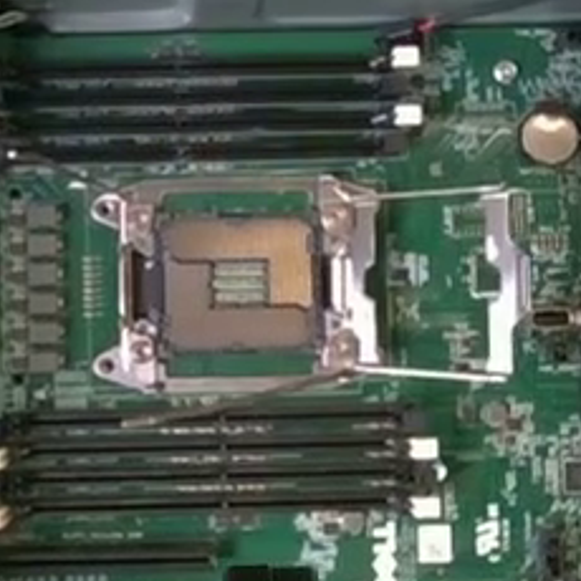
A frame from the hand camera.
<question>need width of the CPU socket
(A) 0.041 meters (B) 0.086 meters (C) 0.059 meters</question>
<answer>B</answer>
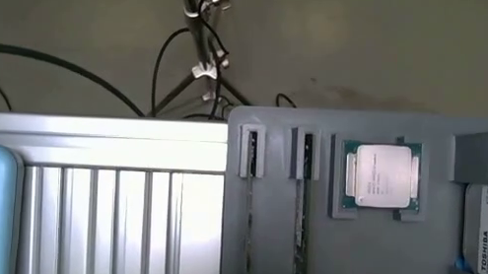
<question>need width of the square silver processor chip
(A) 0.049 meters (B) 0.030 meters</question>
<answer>A</answer>
